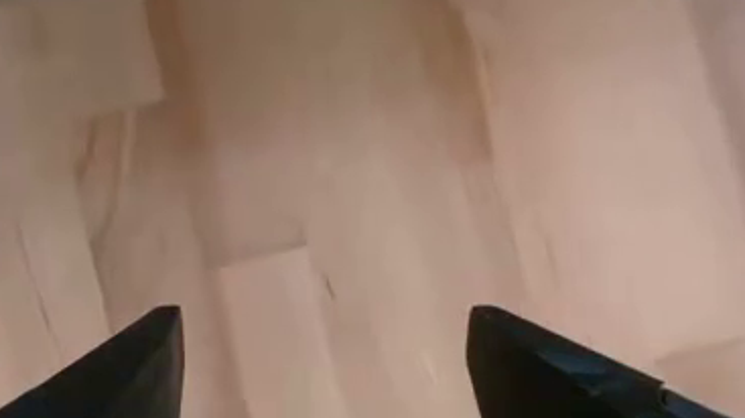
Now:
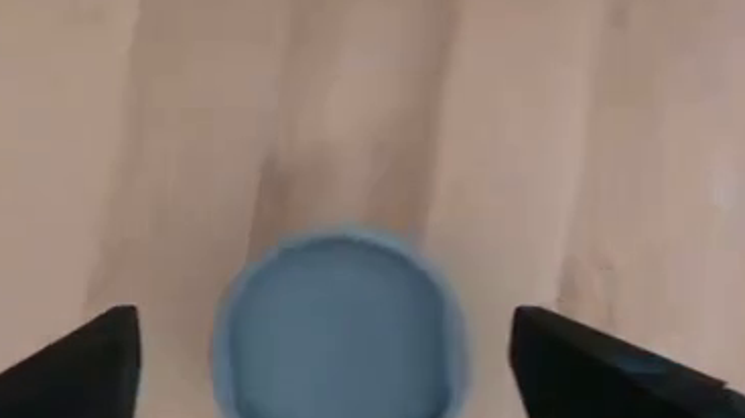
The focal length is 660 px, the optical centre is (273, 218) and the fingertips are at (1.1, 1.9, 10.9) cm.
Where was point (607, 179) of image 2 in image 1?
[364, 393]
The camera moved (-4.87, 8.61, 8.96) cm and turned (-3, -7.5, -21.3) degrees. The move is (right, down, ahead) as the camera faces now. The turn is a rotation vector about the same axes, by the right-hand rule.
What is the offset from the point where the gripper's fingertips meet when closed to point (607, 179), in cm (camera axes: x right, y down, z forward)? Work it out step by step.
Match in image 1: (364, 393)
Lens distortion: small
With the camera's turn undone = (364, 393) rotated by (3, 7.5, 21.3) degrees = (385, 397)
Disparity in x = 385 − 607 = -222 px
Pixels from centre = 385 − 273 = 112 px
Depth = (focal length × move right − pixels from centre × move ahead) / disparity = (660 × (-4.87) − 112 × 8.96) / (-222) = (-3214.2 − 1003.52) / (-222) = -4217.72 / (-222) = 19.0 cm
Right of the camera = (x − centre x) × depth / focal length = (607 − 273) × 19.0 / 660 = 9.6 cm
Down from the camera = (y − centre y) × depth / focal length = (179 − 218) × 19.0 / 660 = -1.1 cm
From the fingertips = (right, down, depth) − fingertips = (9.6, -1.1, 19.0) − (1.1, 1.9, 10.9) = (8.5, -3.0, 8.1) cm
Would the fingertips close on that exact spot? no
